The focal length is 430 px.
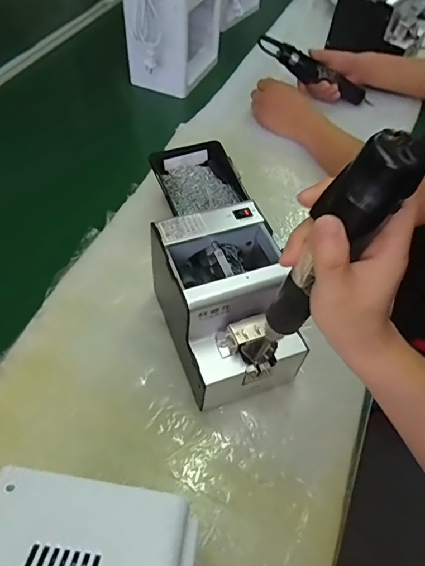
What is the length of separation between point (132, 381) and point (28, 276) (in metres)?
0.38

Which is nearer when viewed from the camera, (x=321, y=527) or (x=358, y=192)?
(x=358, y=192)

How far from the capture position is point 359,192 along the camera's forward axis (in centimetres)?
25.6

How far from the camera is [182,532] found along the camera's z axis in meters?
0.28

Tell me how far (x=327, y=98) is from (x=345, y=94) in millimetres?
38

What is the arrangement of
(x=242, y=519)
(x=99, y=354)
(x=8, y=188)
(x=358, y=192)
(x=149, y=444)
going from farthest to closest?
(x=8, y=188), (x=99, y=354), (x=149, y=444), (x=242, y=519), (x=358, y=192)

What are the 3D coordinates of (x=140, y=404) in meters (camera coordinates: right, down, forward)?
(-0.085, 0.145, 0.517)

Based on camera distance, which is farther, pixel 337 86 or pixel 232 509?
pixel 337 86

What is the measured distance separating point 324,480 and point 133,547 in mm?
275

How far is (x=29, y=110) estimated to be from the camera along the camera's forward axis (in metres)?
0.78

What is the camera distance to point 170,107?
996mm

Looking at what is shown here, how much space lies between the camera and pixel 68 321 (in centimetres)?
57.6

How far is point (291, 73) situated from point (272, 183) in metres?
0.29

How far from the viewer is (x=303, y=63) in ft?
2.84

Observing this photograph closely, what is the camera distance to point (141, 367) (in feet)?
1.78

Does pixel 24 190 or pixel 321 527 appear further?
pixel 24 190

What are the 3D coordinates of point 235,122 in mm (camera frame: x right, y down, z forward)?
(45, -312, 846)

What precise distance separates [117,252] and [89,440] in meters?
0.26

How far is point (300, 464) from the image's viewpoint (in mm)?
483

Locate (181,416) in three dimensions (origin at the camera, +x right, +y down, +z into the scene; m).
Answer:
(-0.036, 0.155, 0.506)

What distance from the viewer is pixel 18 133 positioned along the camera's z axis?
783 millimetres

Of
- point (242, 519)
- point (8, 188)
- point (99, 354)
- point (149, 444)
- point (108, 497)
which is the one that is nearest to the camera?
point (108, 497)

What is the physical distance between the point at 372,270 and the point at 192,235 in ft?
0.75
